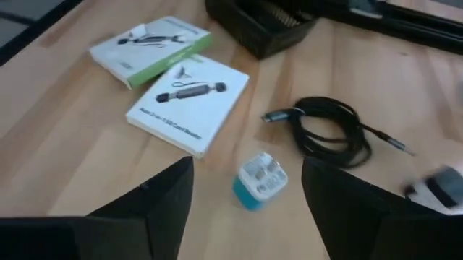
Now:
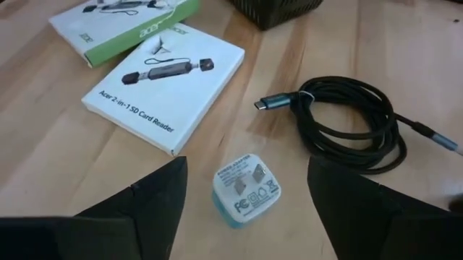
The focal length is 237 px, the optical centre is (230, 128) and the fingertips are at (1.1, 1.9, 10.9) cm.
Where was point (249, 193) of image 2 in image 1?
[266, 180]
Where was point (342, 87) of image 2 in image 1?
[324, 104]
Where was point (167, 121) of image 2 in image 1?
[196, 131]
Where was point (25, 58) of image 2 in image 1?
[69, 81]
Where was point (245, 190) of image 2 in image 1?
[263, 178]
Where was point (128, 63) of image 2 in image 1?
[159, 86]
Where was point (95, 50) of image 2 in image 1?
[135, 75]
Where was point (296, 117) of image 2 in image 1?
[292, 127]
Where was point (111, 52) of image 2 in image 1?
[146, 77]
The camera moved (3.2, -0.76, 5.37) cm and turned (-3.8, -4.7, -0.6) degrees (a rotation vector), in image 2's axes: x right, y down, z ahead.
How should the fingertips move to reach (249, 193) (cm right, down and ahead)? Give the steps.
Same point in image 1: (266, 180)
Lens distortion: small
Corrected for the turn = (266, 180) rotated by (3.8, 4.7, 0.6) degrees = (285, 165)
Disparity in x = 285 - 249 = 36 px
Pixels from centre = 285 - 230 = 55 px
Depth = (focal length × move right - pixels from centre × move ahead) / disparity = (237 × 3.2 - 55 × 5.37) / 36 = (758.4 - 295.35) / 36 = 463.05 / 36 = 12.9 cm
Right of the camera = (x - centre x) × depth / focal length = (249 - 230) × 12.9 / 237 = 1.0 cm
Down from the camera = (y - centre y) × depth / focal length = (193 - 128) × 12.9 / 237 = 3.5 cm
Offset = (right, down, depth) - fingertips = (1.0, 3.5, 12.9) - (1.1, 1.9, 10.9) = (-0.1, 1.6, 2.0) cm
Would the fingertips close on that exact spot? no
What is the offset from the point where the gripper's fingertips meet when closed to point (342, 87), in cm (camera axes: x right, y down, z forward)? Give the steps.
Same point in image 1: (324, 104)
Lens distortion: small
Corrected for the turn = (324, 104) rotated by (3.8, 4.7, 0.6) degrees = (349, 88)
Disparity in x = 349 - 342 = 7 px, too small to triangulate
Estimated depth ≈ 20.7 cm
Right of the camera ≈ 9.9 cm
Down from the camera ≈ -3.7 cm
Offset = (right, down, depth) - fingertips = (9.9, -3.7, 20.7) - (1.1, 1.9, 10.9) = (8.8, -5.6, 9.8) cm
Would the fingertips close on that exact spot? no
